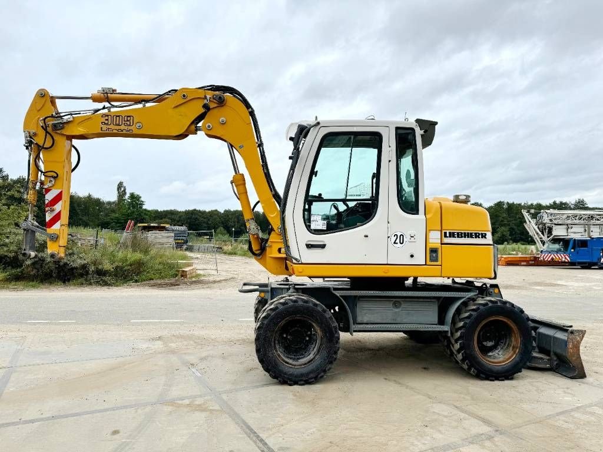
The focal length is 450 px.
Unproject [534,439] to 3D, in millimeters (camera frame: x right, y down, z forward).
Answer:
(1904, 1745, 3646)

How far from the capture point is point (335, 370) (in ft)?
18.3

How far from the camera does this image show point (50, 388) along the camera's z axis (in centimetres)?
473

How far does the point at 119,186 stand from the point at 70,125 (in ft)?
260

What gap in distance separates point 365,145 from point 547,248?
90.2 ft

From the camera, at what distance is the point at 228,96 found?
239 inches

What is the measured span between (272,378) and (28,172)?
4.17 m

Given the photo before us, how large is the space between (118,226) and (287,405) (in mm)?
65650

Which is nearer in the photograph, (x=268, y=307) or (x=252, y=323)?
(x=268, y=307)

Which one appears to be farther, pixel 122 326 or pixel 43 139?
pixel 122 326

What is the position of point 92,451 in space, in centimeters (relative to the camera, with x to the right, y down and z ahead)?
(-157, 169, 334)

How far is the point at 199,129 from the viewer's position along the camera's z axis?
20.1 feet

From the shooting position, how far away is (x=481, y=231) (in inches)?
216

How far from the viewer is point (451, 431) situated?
376 centimetres

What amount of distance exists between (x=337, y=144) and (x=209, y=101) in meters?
1.89

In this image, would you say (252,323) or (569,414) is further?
(252,323)

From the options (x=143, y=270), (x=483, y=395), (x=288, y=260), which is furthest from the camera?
(x=143, y=270)

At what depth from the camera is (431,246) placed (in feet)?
17.6

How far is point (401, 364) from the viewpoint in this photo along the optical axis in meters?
5.88

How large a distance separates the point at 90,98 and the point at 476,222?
5369 mm

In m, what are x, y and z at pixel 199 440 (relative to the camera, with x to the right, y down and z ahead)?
(-0.81, 1.70, 3.54)

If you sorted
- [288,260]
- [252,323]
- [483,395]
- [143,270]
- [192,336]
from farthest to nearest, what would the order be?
[143,270]
[252,323]
[192,336]
[288,260]
[483,395]

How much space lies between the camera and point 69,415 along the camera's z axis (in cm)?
402
